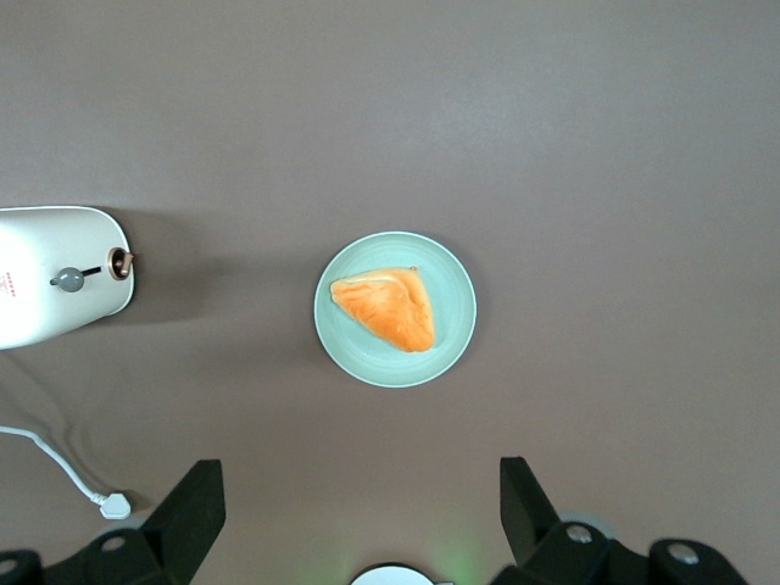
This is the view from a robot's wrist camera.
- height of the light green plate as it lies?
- 1.5 cm.
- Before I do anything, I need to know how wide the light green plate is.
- 20.0 cm.
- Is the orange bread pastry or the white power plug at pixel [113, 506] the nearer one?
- The orange bread pastry.
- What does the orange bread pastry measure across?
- 9.8 cm.
